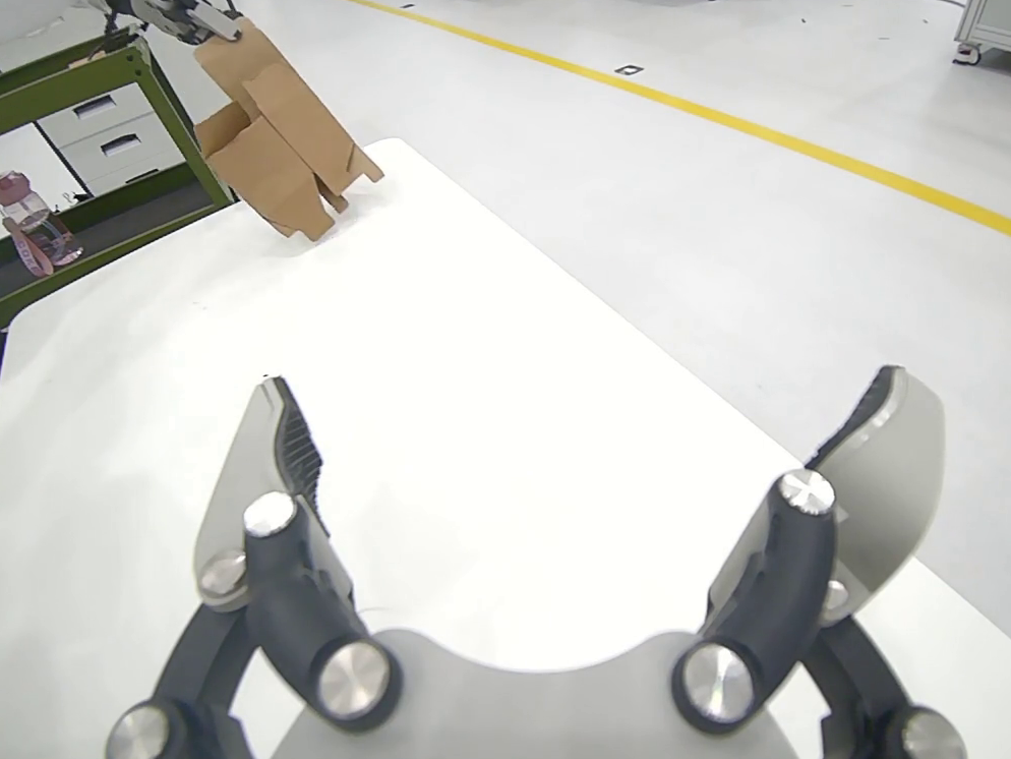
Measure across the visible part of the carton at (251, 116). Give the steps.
Real span ≈ 21.1 cm
Opposite edges: (195, 51), (323, 200)
Apparent span = √((323 - 195)² + (200 - 51)²) = 196 px
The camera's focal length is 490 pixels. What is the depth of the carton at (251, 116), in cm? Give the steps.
Distance from the camera = focal length × real span / apparent span = 490 × 21.1 / 196 = 52.8 cm
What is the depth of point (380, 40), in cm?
306.0
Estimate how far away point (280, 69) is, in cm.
55.6
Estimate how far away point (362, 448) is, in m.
0.40
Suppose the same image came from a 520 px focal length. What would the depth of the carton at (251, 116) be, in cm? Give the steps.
Distance from the camera = focal length × real span / apparent span = 520 × 21.1 / 196 = 56.0 cm
